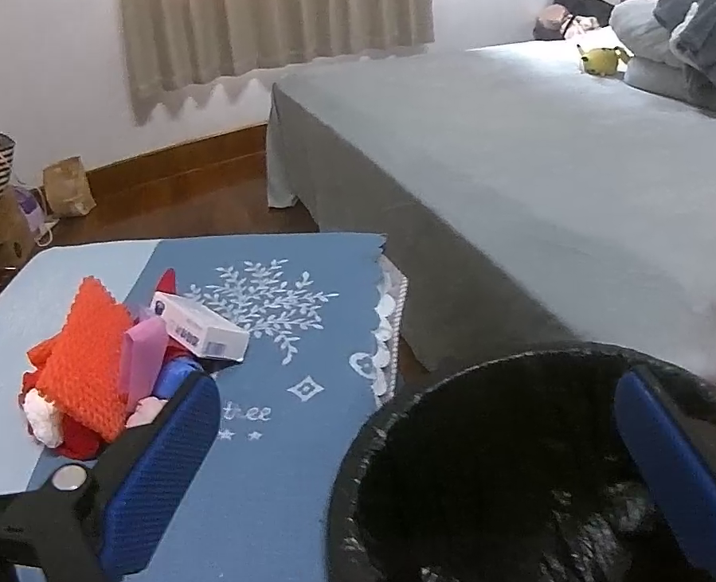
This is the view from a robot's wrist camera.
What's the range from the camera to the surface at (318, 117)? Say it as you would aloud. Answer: One hundred thirty-five centimetres
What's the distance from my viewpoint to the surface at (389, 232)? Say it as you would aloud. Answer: One hundred four centimetres
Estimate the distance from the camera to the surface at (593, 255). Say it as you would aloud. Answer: Sixty centimetres
